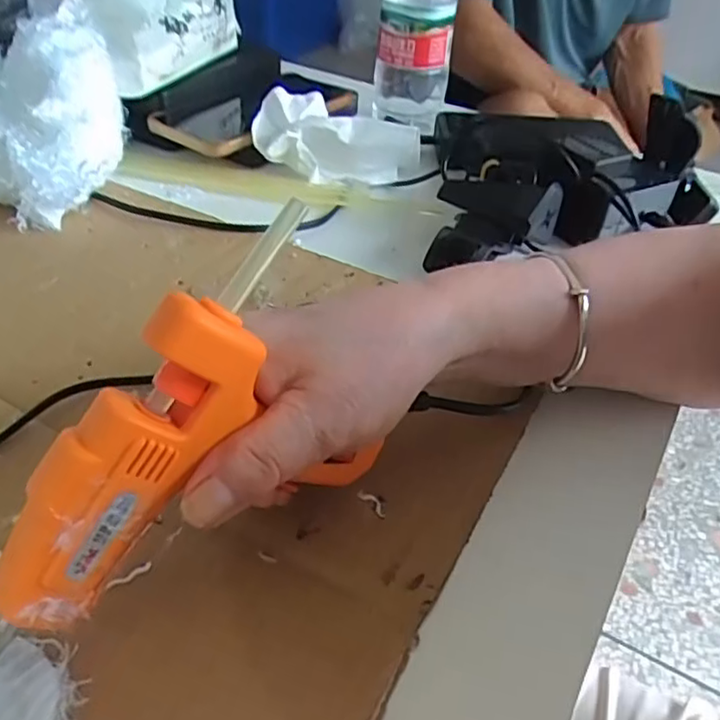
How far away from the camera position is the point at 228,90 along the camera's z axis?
0.584 meters

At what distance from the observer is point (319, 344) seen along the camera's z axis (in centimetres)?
21.7

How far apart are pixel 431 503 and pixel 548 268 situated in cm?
11.2

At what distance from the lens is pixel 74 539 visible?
186mm

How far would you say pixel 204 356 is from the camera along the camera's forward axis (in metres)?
0.189

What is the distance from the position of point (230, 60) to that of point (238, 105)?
0.048 meters

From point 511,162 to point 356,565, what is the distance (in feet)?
1.013

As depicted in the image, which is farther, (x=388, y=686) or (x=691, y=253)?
(x=691, y=253)

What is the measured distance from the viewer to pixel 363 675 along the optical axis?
21.4 centimetres

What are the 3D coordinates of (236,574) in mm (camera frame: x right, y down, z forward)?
(-46, 79, 237)

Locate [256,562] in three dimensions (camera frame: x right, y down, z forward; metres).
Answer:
(-0.039, 0.077, 0.242)

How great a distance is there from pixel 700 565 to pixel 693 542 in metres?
0.048

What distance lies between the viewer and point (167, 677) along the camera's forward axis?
0.678 feet

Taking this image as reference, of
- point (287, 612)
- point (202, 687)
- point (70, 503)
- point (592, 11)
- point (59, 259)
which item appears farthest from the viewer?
point (592, 11)

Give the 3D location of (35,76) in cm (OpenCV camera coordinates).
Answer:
(-20.5, -17.9, 40.5)

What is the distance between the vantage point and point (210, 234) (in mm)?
416

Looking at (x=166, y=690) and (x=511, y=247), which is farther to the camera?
(x=511, y=247)

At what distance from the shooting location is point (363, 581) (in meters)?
0.240

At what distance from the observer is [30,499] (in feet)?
0.613

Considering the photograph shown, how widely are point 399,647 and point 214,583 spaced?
0.230 feet

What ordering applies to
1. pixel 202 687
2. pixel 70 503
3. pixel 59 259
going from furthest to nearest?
pixel 59 259 → pixel 202 687 → pixel 70 503

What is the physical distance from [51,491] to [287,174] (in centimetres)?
36.1
